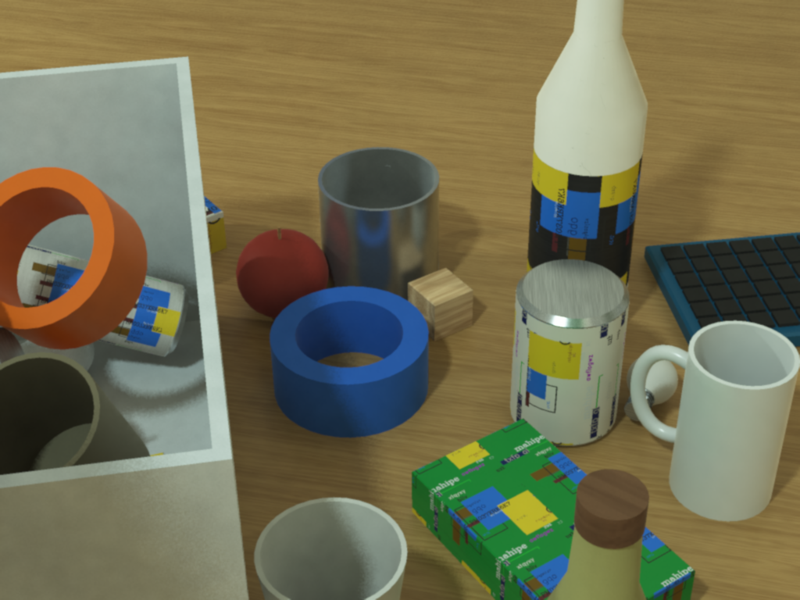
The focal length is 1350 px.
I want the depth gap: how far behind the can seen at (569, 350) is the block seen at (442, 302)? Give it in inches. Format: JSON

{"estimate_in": 5.1}

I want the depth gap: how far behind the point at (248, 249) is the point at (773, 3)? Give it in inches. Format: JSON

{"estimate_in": 18.7}

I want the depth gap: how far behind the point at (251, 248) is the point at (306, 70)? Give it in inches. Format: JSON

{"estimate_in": 14.2}

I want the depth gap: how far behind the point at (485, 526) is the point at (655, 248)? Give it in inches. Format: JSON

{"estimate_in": 10.8}

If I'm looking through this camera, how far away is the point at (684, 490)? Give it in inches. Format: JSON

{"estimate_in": 34.3}

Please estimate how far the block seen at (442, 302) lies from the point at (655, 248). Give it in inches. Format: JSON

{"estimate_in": 7.9}

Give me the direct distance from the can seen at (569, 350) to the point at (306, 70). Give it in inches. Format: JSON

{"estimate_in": 23.8}

